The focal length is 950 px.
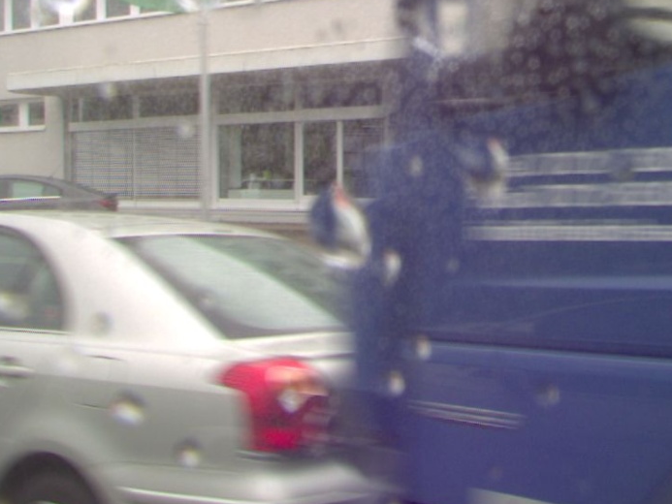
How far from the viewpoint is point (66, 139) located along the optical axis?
30079mm

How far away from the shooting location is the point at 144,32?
27.9 meters

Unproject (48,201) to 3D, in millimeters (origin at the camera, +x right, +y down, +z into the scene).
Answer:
(-5308, -941, 18241)

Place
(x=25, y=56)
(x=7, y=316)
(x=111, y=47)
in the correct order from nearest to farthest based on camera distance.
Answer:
(x=7, y=316), (x=111, y=47), (x=25, y=56)

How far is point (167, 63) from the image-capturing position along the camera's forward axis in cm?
2486

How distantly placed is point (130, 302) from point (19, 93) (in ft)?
97.8

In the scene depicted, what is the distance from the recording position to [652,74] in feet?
5.53

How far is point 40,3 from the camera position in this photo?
30836mm

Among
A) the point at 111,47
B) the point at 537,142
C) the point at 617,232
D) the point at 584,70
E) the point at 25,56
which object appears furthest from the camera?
the point at 25,56

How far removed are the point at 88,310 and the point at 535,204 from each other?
2066mm

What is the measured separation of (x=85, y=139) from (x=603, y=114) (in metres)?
29.4

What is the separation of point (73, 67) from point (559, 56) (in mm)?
26828

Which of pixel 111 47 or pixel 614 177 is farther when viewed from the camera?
pixel 111 47

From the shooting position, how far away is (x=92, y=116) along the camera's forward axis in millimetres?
30678

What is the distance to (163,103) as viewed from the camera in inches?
1316

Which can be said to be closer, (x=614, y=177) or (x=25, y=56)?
(x=614, y=177)

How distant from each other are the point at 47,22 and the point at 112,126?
192 inches

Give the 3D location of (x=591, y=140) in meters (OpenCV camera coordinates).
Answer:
(0.49, -0.21, 1.77)

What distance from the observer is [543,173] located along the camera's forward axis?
1.82 m

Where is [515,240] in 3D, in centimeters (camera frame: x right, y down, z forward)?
(36, -2, 187)

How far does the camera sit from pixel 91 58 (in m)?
29.2

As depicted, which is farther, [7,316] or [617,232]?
[7,316]

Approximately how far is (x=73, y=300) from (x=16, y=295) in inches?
19.1
